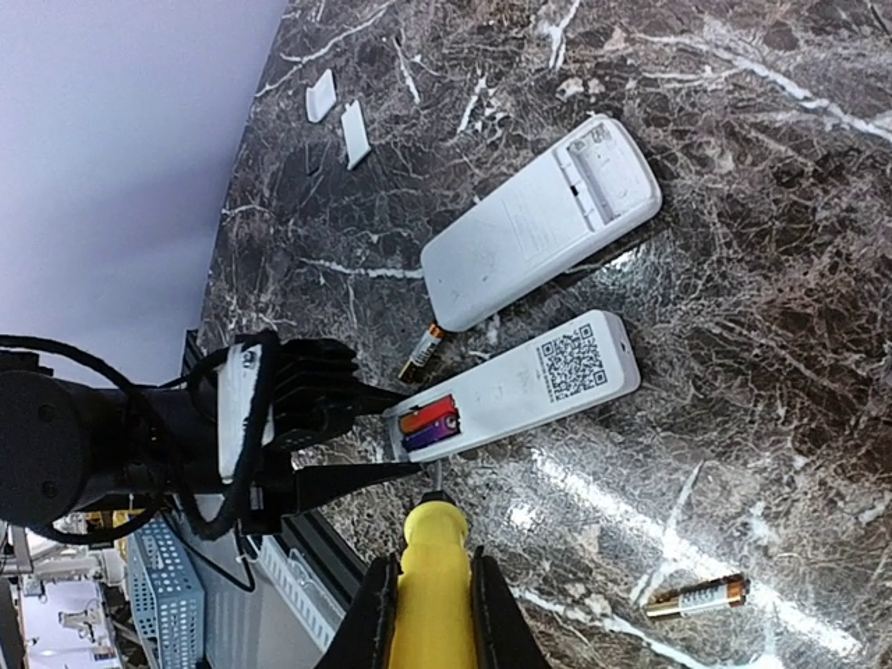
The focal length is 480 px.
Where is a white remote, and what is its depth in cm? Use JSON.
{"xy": [574, 368], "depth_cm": 19.0}
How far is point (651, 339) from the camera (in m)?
0.19
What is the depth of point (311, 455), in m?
0.37
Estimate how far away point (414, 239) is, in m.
0.30
